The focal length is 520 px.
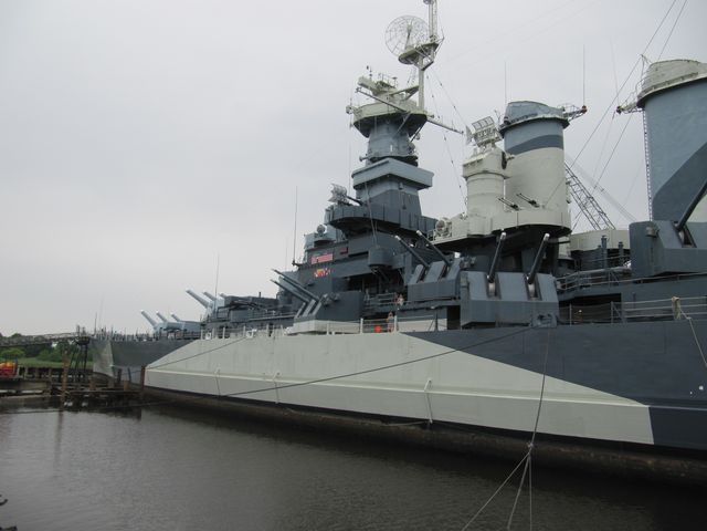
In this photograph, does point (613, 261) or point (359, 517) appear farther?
point (613, 261)

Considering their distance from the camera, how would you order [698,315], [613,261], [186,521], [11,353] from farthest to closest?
[11,353]
[613,261]
[698,315]
[186,521]

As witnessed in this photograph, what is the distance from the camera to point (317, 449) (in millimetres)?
14648

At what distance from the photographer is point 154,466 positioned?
1302 centimetres

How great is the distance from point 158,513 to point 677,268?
38.9 feet

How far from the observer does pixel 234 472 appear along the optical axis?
481 inches

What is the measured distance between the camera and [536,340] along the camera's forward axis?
38.8ft

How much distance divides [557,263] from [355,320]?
7.33 meters

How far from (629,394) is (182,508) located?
29.3 ft

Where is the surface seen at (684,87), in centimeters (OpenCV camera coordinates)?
(877, -470, 1370)

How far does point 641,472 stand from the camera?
10102mm

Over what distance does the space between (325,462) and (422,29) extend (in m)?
19.1

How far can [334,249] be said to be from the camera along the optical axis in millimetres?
23094

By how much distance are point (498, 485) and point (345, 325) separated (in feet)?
28.3

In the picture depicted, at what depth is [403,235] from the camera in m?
23.4

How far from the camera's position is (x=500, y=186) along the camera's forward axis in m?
16.9

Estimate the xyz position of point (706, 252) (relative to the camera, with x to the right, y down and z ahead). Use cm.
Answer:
(789, -28, 1155)

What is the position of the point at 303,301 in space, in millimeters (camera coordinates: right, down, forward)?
(-2109, 1507, 21672)

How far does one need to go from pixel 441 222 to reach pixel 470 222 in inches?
49.6

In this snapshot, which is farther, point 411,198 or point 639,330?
point 411,198

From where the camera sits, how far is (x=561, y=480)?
1082 centimetres

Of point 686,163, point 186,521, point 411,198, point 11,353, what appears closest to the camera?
point 186,521

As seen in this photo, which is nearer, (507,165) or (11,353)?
(507,165)
